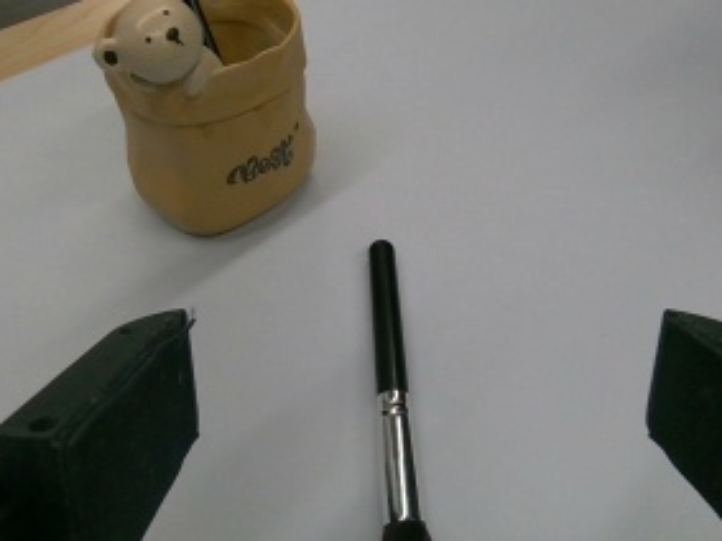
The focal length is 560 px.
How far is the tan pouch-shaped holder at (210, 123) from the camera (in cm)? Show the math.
Real span ≈ 7.0 cm
Edge pixels: (126, 123), (304, 103)
Apparent span = sqrt((304 - 126)^2 + (123 - 103)^2) = 179 px
Distance = focal length * real span / apparent span = 560 * 7.0 / 179 = 21.9 cm
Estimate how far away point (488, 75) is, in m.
0.328
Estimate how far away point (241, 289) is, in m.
0.236
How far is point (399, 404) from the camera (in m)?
0.198
